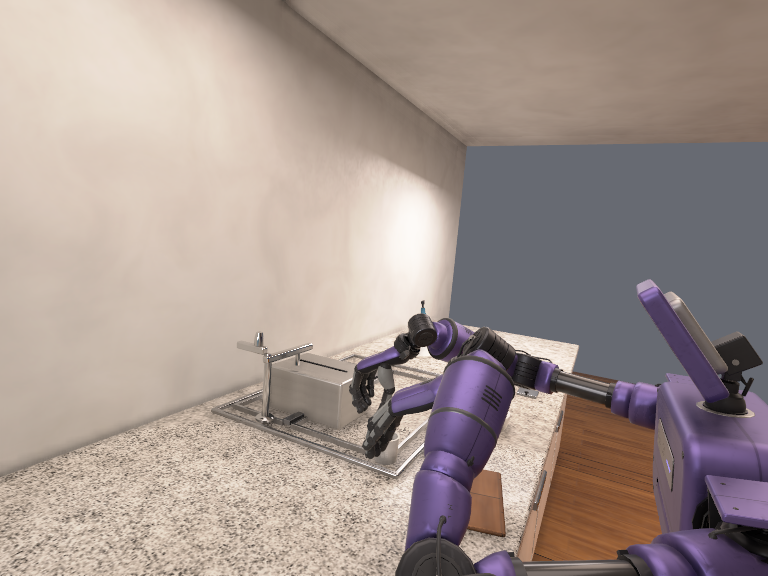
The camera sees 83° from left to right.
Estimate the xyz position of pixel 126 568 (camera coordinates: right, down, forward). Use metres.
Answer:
(-0.554, 0.604, 0.933)

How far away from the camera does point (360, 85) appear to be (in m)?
2.566

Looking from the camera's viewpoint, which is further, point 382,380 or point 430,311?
point 430,311

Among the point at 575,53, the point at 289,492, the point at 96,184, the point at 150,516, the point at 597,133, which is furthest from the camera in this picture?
the point at 597,133

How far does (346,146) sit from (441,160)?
1585mm

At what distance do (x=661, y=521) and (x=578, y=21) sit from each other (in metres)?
1.918

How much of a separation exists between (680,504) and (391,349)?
84.6 centimetres

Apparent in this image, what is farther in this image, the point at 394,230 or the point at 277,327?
the point at 394,230

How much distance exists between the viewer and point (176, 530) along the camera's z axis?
1.060 metres

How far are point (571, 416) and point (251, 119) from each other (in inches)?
165.58

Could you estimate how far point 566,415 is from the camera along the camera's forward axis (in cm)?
453.4

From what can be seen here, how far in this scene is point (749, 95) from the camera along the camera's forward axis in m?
2.519

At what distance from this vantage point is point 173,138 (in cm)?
154.4

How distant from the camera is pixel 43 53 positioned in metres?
1.173

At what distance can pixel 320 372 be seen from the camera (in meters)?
1.750

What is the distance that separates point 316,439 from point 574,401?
13.939 ft

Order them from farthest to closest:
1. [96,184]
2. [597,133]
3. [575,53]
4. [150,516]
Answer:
[597,133], [575,53], [96,184], [150,516]

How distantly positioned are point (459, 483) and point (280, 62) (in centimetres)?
193.4

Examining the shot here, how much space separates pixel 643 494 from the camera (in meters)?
3.141

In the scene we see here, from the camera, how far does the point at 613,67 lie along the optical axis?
2.305m

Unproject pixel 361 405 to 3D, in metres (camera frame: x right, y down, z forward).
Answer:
(-0.078, 0.407, 1.501)

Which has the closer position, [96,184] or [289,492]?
[289,492]

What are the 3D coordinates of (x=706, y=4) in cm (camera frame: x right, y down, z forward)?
(124.6, -109.5, 167.5)
